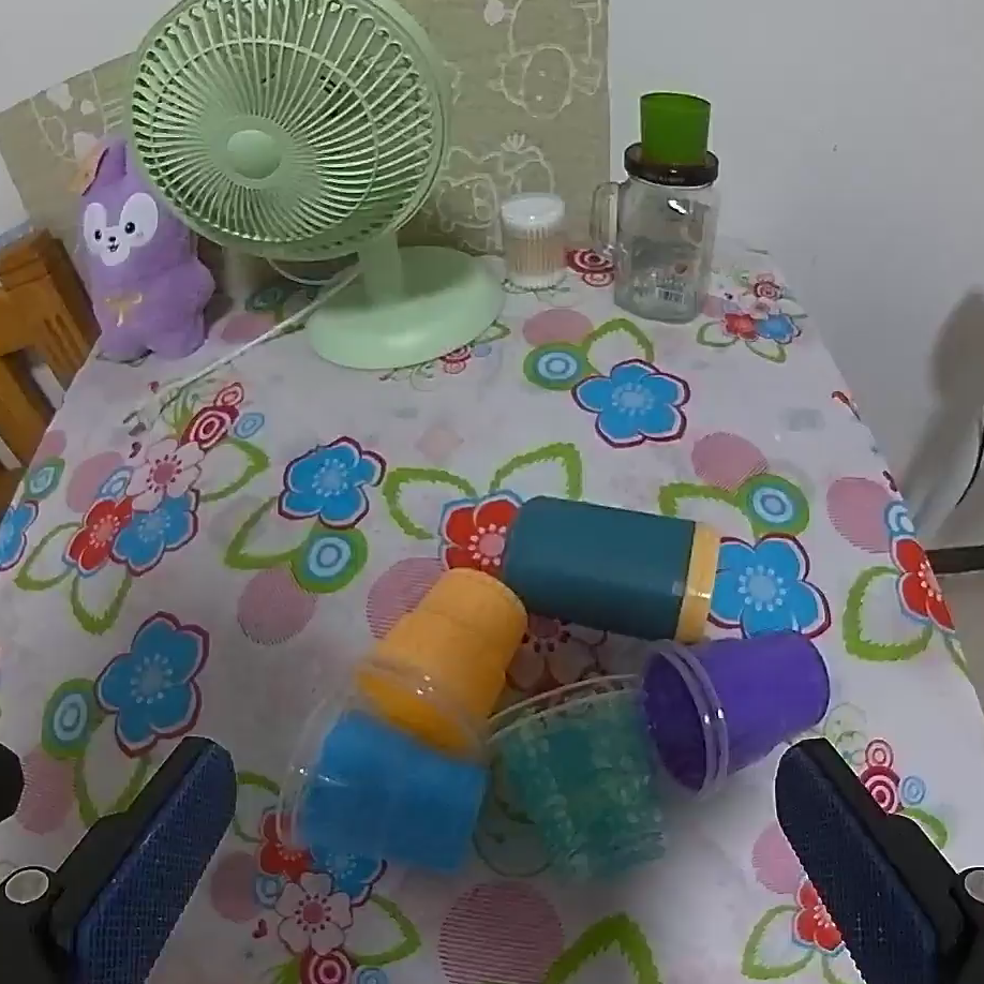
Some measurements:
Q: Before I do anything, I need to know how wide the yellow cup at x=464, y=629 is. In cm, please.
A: Approx. 5.8 cm
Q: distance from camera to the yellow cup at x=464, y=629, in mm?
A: Approx. 305 mm
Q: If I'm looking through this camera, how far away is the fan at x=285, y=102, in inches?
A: Approx. 11.3 in
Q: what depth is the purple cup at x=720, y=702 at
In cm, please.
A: Approx. 25.4 cm
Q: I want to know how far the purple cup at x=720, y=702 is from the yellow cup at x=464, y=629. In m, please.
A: Approx. 0.121 m
